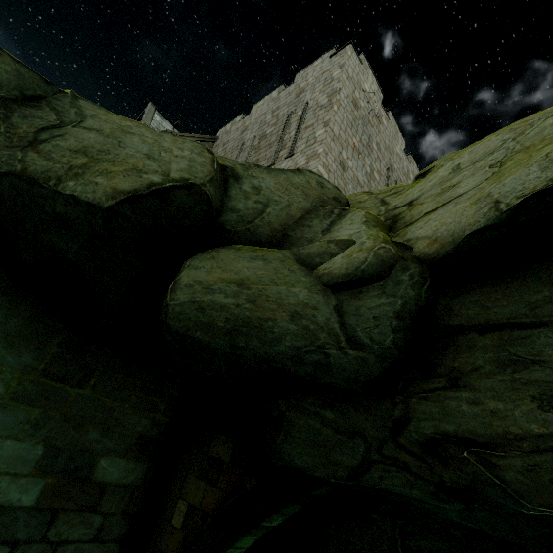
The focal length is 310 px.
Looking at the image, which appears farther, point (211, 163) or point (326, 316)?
point (211, 163)

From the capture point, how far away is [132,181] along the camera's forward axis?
4.20 meters

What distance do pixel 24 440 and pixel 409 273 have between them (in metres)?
6.22

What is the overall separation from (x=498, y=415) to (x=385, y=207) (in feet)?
12.2

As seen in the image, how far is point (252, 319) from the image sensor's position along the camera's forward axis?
3.93 meters

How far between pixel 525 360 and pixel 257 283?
315 cm

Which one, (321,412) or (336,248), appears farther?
(336,248)

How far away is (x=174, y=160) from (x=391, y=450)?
15.9 feet

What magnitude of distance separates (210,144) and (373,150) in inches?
407

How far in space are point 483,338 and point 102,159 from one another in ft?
17.6

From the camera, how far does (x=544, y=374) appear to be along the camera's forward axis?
3.26 metres

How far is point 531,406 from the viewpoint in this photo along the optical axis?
126 inches

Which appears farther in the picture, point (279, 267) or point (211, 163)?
point (211, 163)

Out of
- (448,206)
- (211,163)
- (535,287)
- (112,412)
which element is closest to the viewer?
(535,287)

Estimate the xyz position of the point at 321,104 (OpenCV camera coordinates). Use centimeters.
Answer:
(184, -703, 1316)

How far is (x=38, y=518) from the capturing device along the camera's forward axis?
4.66 meters

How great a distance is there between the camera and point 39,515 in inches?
184

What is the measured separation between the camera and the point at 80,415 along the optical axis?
17.4 ft

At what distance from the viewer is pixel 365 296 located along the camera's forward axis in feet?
13.7

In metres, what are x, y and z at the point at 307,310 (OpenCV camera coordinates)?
(0.41, 0.45, 4.10)

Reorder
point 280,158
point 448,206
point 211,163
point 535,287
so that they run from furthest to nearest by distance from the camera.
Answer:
1. point 280,158
2. point 211,163
3. point 448,206
4. point 535,287

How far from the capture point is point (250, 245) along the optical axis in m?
5.14

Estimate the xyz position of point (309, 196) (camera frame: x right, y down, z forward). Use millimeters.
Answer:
(597, -1435, 5713)
